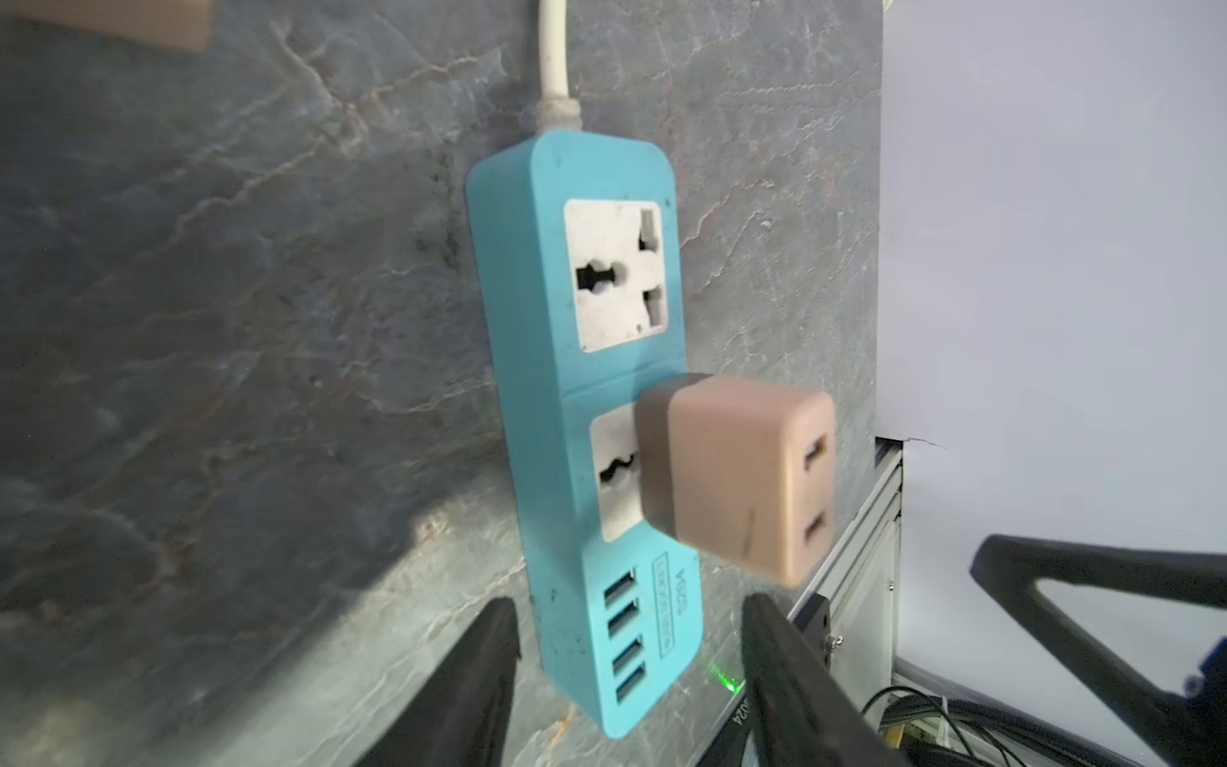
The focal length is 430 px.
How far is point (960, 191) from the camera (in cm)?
35.4
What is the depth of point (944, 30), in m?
0.331
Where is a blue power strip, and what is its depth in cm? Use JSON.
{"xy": [615, 592], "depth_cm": 12.6}
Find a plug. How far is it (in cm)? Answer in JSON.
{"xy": [735, 440], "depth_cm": 9.7}
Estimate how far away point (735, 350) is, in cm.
21.2
